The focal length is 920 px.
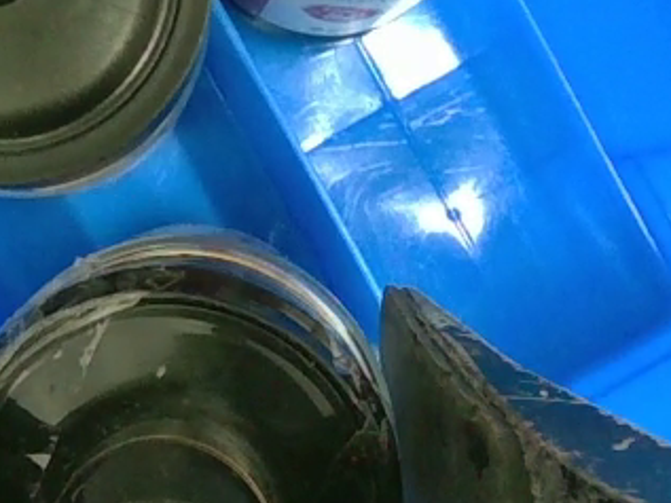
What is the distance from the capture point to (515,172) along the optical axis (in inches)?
10.03

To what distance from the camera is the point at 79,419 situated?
0.096 metres

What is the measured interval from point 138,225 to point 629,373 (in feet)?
0.429

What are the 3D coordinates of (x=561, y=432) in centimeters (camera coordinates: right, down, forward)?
(2.1, 1.7, 9.5)

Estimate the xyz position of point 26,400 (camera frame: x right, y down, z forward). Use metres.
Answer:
(-0.034, 0.016, 0.098)

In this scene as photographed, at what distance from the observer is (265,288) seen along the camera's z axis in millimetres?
113

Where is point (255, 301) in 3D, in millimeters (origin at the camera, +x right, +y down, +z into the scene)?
(-10, 6, 108)

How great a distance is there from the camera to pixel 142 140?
140mm

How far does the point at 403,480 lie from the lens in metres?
0.106

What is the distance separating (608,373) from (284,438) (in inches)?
6.77

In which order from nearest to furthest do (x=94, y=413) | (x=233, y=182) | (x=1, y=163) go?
(x=94, y=413) < (x=1, y=163) < (x=233, y=182)

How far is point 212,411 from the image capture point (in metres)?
0.098

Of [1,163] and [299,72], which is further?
[299,72]

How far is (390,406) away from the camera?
0.111 metres

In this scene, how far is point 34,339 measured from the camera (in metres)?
0.102

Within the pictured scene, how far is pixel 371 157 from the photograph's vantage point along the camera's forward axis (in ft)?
0.810

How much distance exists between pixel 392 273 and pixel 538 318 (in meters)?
0.041

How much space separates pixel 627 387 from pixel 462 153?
0.233ft

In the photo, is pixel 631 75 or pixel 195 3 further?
pixel 631 75

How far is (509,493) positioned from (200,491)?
27 millimetres

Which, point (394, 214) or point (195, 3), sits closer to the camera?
point (195, 3)

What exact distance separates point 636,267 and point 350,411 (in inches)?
6.83

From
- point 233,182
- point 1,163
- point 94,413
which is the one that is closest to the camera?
point 94,413
